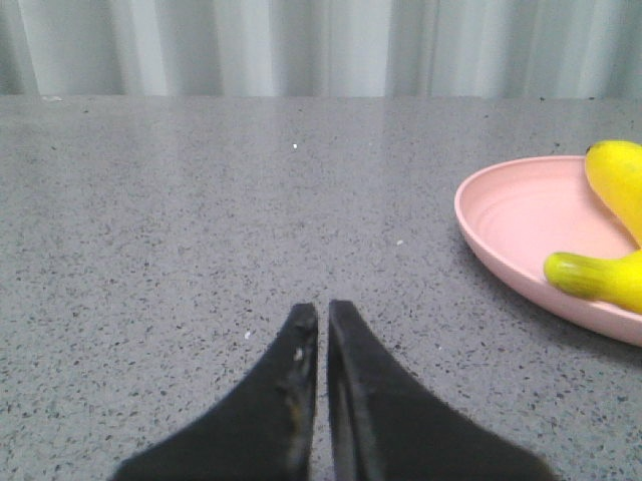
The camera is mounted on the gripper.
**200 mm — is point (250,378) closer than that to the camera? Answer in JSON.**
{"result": true}

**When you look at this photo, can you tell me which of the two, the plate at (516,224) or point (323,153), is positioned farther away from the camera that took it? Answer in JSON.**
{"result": "point (323,153)"}

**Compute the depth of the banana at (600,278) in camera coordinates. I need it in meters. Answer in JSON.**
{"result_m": 0.204}

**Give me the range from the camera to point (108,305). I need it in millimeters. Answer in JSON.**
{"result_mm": 248}

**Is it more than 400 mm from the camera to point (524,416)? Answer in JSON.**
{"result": false}

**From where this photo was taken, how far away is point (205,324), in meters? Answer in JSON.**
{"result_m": 0.235}

